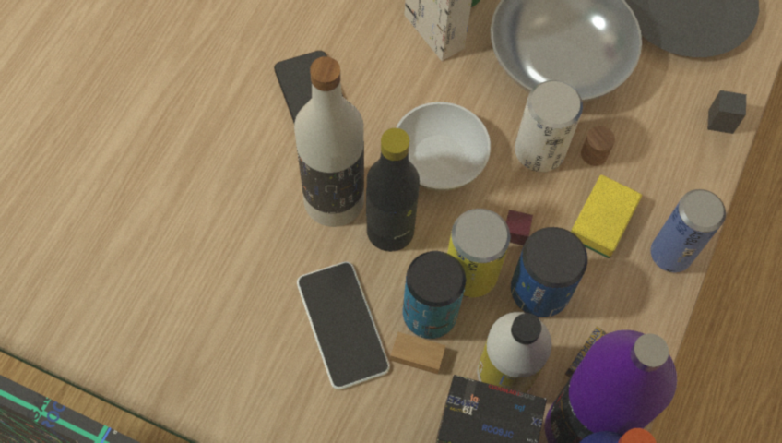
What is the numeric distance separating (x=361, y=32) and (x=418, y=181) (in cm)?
33.5

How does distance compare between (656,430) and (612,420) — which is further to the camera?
(656,430)

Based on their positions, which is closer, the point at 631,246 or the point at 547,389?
the point at 547,389

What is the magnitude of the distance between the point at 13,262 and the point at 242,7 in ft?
1.498

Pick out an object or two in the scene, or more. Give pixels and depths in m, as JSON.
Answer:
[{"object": "can", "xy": [688, 230], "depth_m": 1.149}]

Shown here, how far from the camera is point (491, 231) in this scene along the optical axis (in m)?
1.143

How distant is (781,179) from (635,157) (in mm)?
1136

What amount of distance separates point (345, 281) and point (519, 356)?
263 millimetres

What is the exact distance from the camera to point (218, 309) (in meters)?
1.227

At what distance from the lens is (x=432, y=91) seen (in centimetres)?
135.7

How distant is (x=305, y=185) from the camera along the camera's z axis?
3.935 ft

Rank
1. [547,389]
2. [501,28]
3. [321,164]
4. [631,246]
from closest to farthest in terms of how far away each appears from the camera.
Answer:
[321,164]
[547,389]
[631,246]
[501,28]

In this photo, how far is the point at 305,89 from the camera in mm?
1344

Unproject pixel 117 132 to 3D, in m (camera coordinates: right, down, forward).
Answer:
(-0.353, -0.115, 1.321)

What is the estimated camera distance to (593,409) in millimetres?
971

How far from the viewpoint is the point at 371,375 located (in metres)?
1.190

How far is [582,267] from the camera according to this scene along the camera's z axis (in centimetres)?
114.1

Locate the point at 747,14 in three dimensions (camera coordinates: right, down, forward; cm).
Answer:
(48.8, -28.4, 140.3)
